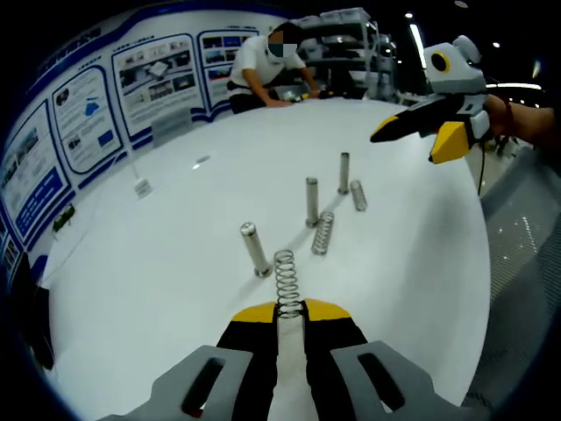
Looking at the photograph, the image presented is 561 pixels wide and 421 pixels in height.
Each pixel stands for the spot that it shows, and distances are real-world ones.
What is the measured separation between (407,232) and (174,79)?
2337mm

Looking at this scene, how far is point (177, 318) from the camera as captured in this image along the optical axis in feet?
0.44

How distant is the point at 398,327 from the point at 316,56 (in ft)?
9.20

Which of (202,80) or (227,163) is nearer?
(227,163)

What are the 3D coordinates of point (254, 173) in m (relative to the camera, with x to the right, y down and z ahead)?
(-0.056, -0.076, 0.330)

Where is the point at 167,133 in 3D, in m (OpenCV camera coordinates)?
(-1.062, -0.736, 1.321)

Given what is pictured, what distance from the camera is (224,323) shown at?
0.437 ft

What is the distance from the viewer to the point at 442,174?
273 millimetres

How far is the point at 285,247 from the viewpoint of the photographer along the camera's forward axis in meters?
0.19

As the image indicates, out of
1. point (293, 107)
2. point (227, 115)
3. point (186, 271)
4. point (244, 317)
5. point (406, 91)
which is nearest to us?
point (244, 317)

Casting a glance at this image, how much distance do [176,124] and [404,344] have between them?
6.058ft

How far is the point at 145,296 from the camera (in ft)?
0.49

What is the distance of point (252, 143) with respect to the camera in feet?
1.55

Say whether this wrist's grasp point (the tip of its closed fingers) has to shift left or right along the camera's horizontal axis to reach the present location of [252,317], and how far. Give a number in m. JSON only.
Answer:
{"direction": "left", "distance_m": 0.020}

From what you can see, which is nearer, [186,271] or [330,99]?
[186,271]

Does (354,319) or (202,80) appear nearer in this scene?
(354,319)

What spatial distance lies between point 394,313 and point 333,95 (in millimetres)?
1774

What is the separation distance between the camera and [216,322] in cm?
13.4

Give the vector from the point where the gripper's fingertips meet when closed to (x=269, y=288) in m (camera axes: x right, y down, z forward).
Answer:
(-0.018, 0.007, 0.042)

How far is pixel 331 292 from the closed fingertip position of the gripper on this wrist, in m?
0.05

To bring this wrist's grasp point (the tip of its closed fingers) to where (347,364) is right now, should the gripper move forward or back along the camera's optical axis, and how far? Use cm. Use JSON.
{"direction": "back", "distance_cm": 6.9}

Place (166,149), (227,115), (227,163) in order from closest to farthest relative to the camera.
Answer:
(227,163) → (166,149) → (227,115)

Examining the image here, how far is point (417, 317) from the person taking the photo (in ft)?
0.36

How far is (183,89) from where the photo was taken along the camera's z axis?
4.920 ft

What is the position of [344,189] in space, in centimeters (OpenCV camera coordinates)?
(8.1, -3.6, 24.7)

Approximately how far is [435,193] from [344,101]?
1.27m

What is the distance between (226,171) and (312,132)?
0.29 m
